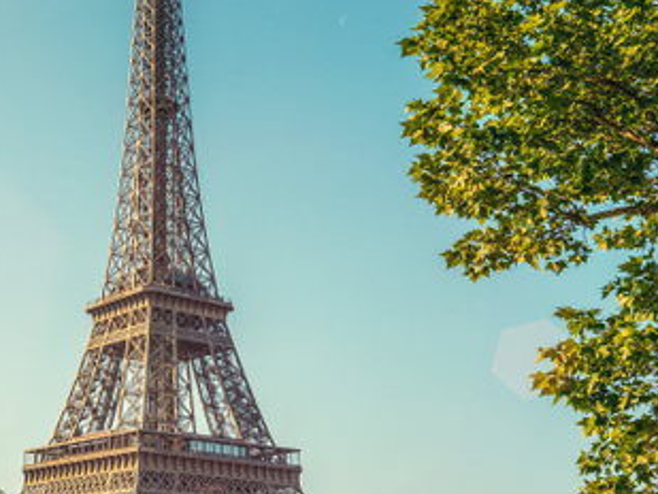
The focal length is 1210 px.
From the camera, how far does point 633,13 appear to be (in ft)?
40.6

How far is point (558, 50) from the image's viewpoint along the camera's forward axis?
12.7m

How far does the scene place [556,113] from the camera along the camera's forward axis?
1241cm

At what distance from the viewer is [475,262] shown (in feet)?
46.1

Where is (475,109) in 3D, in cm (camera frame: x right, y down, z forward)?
(144, -139, 1294)

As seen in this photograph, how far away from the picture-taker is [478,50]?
12702 millimetres

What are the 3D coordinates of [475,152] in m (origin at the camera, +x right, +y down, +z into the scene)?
(1.49, -0.98, 13.30)

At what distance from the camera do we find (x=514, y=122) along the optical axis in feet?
41.8

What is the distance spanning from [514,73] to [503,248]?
7.09 ft

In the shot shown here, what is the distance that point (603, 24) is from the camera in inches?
515

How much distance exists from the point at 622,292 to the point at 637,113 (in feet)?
6.14

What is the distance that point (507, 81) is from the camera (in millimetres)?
12539

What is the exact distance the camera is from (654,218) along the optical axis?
13899 millimetres

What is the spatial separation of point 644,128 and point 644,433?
3.09m

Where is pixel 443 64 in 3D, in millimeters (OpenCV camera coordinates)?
(1128, -1869, 13029)
